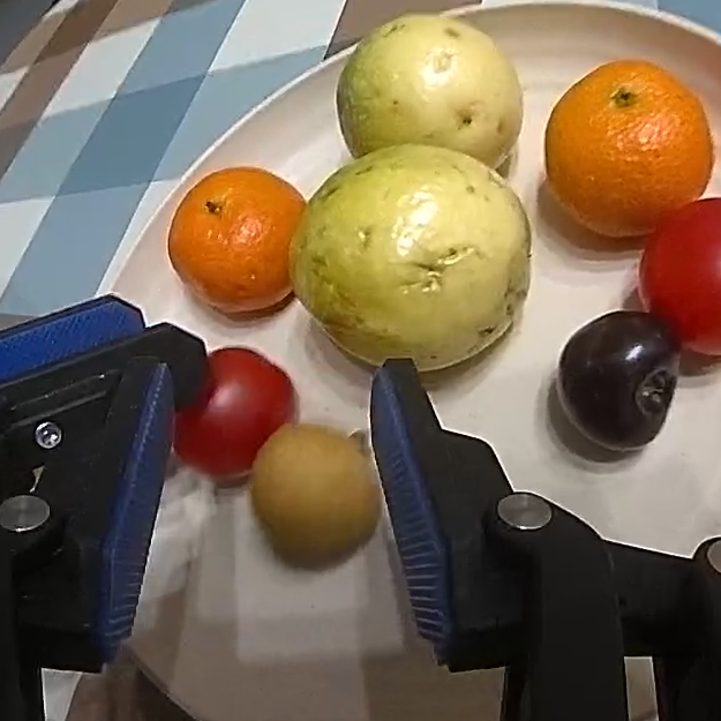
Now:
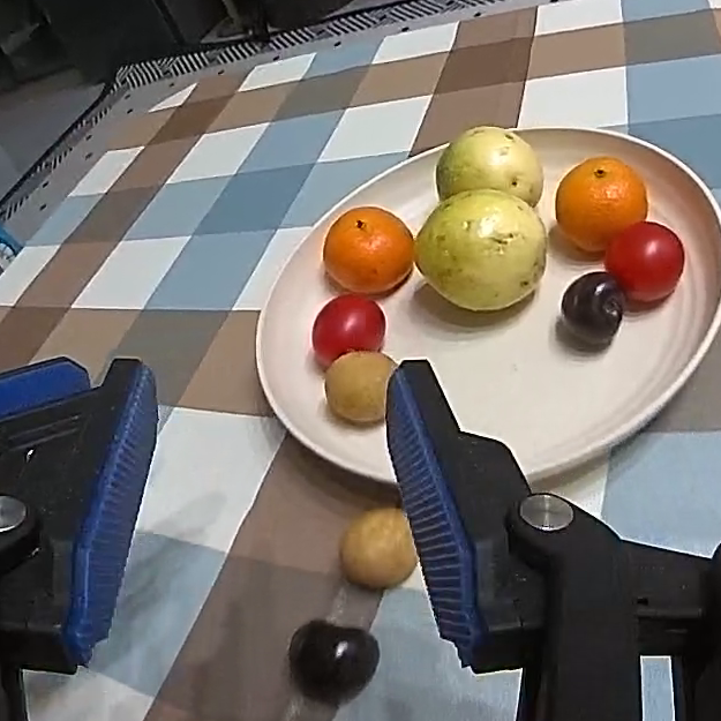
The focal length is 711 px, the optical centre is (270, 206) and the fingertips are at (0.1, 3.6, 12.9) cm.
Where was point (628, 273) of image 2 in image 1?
[687, 312]
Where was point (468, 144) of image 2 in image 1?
[380, 53]
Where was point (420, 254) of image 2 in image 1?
[296, 273]
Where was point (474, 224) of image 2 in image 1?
[379, 234]
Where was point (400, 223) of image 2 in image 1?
[288, 188]
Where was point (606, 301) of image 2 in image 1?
[646, 378]
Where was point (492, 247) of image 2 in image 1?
[415, 279]
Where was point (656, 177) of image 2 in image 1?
[718, 87]
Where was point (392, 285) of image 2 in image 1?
[272, 303]
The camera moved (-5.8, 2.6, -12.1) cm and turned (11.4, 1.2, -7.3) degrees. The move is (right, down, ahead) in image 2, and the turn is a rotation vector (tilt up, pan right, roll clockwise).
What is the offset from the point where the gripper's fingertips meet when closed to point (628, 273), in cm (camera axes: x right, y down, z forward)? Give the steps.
Same point in image 1: (687, 312)
Lens distortion: large, but it has little effect on this depth
Without the rotation = (687, 312) rotated by (-11.4, -1.2, 7.3) degrees = (664, 516)
Disparity in y = 516 − 273 = 243 px
Pixels from centre = 516 − 206 = 310 px
Depth = (focal length × move down − pixels from centre × move ahead) / disparity = (711 × 2.6 − 310 × (-12.1)) / 243 = (1848.6 − (-3751)) / 243 = 5599.6 / 243 = 23.0 cm
Right of the camera ≈ 12.8 cm
Down from the camera ≈ 2.4 cm
From the fingertips = (right, down, depth) − fingertips = (12.8, 2.4, 23.0) − (0.1, 3.6, 12.9) = (12.7, -1.2, 10.1) cm
Between the fingers? no
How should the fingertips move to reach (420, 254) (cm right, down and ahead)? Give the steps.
Same point in image 1: (296, 273)
Lens distortion: small
Without the rotation = (296, 273) rotated by (-11.4, -1.2, 7.3) degrees = (263, 422)
Disparity in y = 422 − 254 = 168 px
Pixels from centre = 422 − 206 = 216 px
Depth = (focal length × move down − pixels from centre × move ahead) / disparity = (711 × 2.6 − 216 × (-12.1)) / 168 = (1848.6 − (-2613.6)) / 168 = 4462.2 / 168 = 26.6 cm
Right of the camera = (x − centre x) × depth / focal length = (420 − 270) × 26.6 / 711 = 5.6 cm
Down from the camera = (y − centre y) × depth / focal length = (254 − 206) × 26.6 / 711 = 1.8 cm
From the fingertips = (right, down, depth) − fingertips = (5.6, 1.8, 26.6) − (0.1, 3.6, 12.9) = (5.5, -1.8, 13.7) cm
Between the fingers? no
